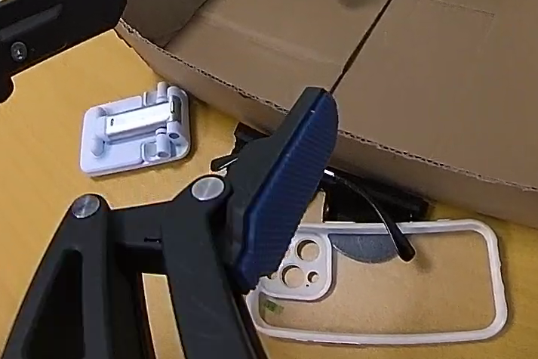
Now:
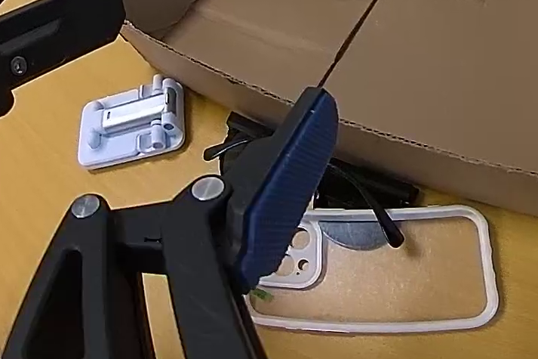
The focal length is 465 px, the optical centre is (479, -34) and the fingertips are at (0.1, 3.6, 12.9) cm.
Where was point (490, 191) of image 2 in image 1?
[499, 205]
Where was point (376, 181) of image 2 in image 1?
[386, 194]
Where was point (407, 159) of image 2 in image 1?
[416, 172]
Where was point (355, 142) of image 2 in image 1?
[366, 156]
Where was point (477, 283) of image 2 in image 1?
[487, 295]
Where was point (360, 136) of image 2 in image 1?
[371, 151]
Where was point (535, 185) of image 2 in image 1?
out of view
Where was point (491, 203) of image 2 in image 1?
[500, 217]
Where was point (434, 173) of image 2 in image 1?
[443, 186]
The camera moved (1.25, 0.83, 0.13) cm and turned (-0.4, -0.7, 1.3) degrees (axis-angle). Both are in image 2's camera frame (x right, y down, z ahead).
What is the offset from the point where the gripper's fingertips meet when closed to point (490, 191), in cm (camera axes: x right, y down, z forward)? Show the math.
Match in image 1: (499, 205)
Lens distortion: too large to triangulate
Depth by eye ~ 22.8 cm
Right of the camera ~ 0.6 cm
Down from the camera ~ 12.0 cm
From the fingertips = (right, down, depth) - fingertips = (0.6, 12.0, 22.8) - (0.1, 3.6, 12.9) = (0.5, 8.4, 9.9) cm
Is that point where the fingertips would close? no
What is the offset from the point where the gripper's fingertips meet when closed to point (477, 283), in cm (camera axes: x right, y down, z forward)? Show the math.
Match in image 1: (487, 295)
Lens distortion: too large to triangulate
Depth by eye ~ 21.8 cm
Right of the camera ~ -0.1 cm
Down from the camera ~ 17.8 cm
From the fingertips = (right, down, depth) - fingertips = (-0.1, 17.8, 21.8) - (0.1, 3.6, 12.9) = (-0.2, 14.2, 8.9) cm
Is that point where the fingertips would close? no
